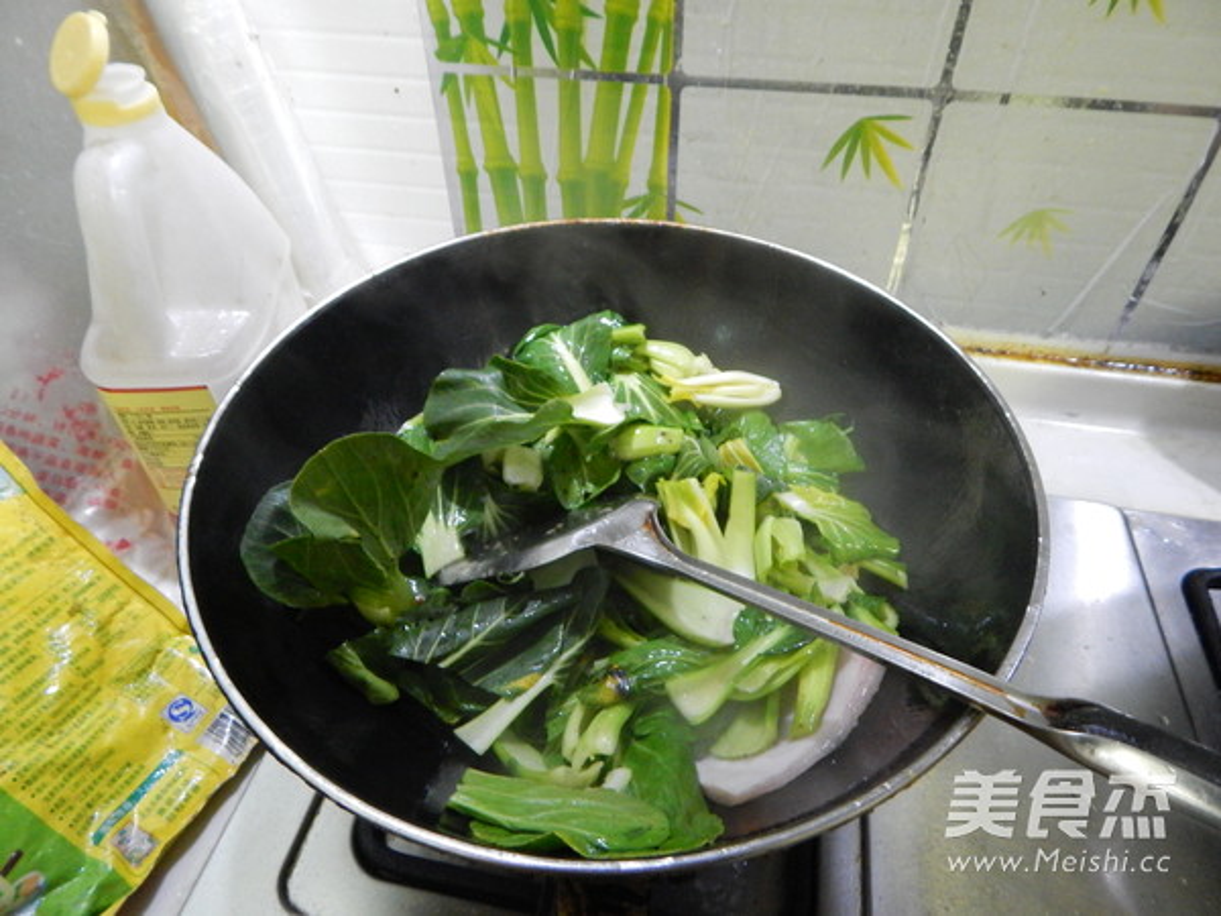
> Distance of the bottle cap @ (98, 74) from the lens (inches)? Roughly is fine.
Around 15 inches.
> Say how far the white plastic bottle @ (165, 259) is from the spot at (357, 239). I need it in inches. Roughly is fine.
Just about 6 inches.
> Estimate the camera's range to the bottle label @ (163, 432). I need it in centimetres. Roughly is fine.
Somewhere near 45 centimetres.
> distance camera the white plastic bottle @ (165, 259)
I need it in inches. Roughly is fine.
Estimated at 18 inches.
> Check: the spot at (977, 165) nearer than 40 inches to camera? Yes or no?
yes
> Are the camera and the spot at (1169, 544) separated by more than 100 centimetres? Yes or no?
no
